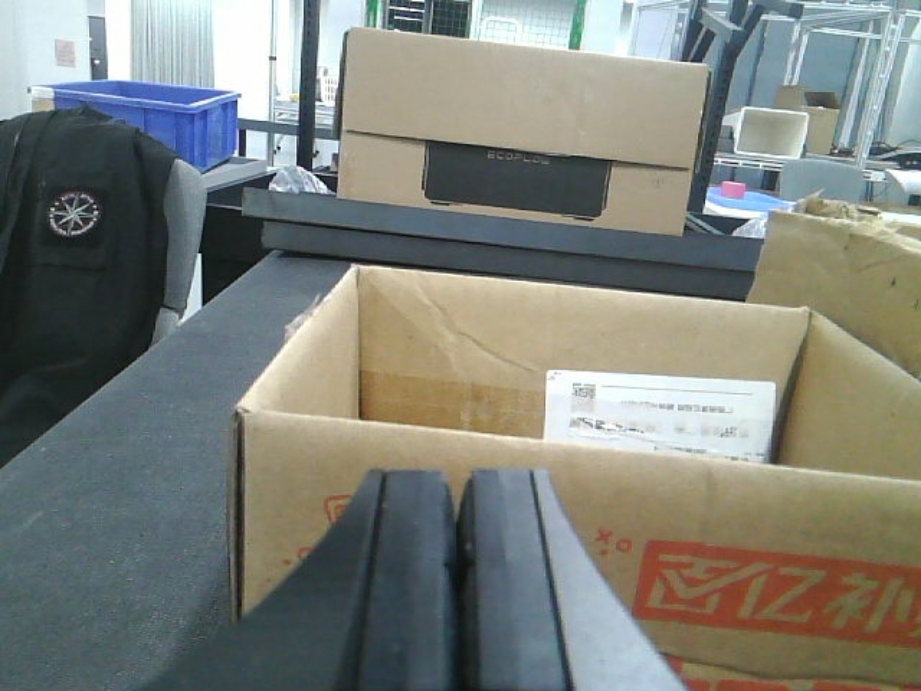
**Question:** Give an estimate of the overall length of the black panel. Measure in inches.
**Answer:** 10 inches.

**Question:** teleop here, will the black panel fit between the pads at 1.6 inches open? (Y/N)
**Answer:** N.

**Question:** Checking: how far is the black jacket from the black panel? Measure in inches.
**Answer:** 25 inches.

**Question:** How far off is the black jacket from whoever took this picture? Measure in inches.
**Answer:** 40 inches.

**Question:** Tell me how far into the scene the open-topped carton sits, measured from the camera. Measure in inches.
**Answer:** 8 inches.

